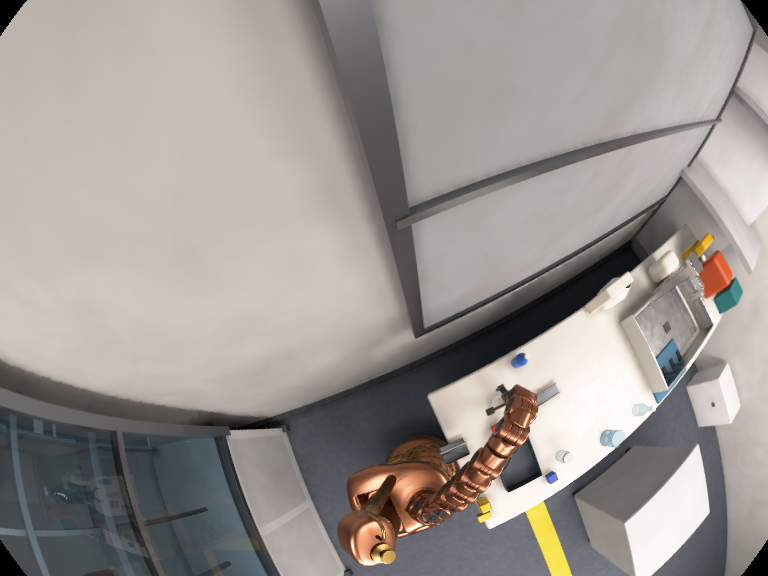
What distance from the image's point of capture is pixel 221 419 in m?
1.669

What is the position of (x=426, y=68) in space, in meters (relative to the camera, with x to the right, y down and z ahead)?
(0.054, -0.278, 0.270)

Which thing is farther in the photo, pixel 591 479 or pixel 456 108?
pixel 591 479

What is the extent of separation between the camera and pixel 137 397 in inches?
33.29

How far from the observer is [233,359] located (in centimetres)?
89.2

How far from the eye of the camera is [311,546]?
138.6 centimetres

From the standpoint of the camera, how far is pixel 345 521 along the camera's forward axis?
0.506 meters

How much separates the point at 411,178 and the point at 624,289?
1289 mm

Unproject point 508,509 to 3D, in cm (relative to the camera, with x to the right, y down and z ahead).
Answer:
(58.1, 103.3, 90.5)

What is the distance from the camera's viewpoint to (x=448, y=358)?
217.1cm

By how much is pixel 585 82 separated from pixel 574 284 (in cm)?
238.6

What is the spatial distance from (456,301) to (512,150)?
71.1 cm

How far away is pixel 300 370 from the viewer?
1278 mm

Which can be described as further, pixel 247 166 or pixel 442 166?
pixel 442 166

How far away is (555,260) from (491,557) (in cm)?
234.8

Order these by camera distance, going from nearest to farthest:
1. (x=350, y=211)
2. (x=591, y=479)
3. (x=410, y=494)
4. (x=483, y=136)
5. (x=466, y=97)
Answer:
(x=466, y=97)
(x=483, y=136)
(x=350, y=211)
(x=410, y=494)
(x=591, y=479)

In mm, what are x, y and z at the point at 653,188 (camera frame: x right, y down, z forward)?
(1596, -589, 1002)

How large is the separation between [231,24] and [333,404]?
2.378m

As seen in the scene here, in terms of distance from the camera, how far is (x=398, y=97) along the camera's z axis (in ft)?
0.981

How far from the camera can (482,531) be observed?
1.501 meters

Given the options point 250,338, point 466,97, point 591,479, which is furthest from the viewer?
point 591,479

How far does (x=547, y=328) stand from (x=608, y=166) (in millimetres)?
1797

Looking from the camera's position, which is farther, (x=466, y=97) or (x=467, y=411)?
(x=467, y=411)
